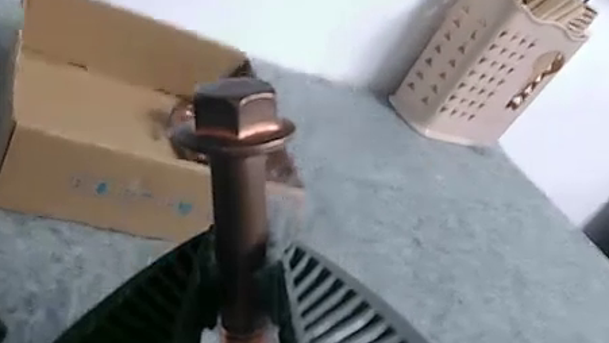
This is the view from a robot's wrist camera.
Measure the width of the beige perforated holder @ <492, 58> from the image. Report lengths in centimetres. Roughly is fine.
11cm
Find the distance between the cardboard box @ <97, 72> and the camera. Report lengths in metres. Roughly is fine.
0.40m
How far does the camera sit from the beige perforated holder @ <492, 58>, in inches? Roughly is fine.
21in
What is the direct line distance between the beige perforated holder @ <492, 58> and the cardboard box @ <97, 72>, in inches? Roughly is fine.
13in
